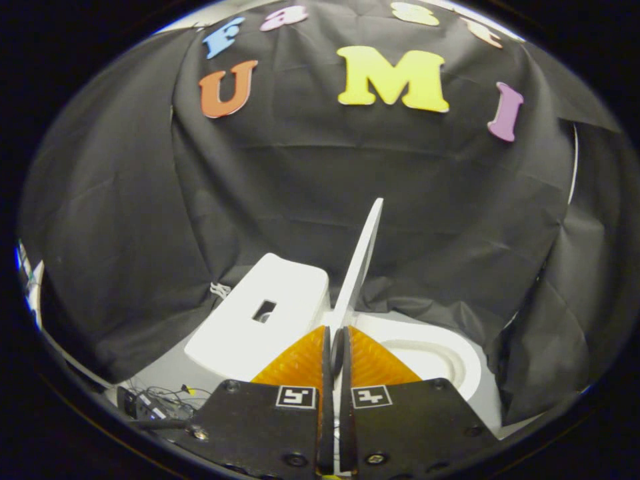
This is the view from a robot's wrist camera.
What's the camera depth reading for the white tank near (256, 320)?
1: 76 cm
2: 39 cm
2: 39 cm
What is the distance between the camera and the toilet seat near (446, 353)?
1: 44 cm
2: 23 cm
1: 44 cm
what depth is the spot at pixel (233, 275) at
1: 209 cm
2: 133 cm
2: 133 cm
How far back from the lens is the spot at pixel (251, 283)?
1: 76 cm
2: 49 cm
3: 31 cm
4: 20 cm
2: 49 cm
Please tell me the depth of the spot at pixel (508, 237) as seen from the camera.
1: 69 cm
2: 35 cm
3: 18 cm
1: 69 cm
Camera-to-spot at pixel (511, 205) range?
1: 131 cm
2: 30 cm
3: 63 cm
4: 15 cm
3: 63 cm
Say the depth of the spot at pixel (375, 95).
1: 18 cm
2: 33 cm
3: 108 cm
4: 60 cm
4: 60 cm
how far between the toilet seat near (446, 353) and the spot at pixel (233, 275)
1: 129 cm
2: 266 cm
1: 129 cm
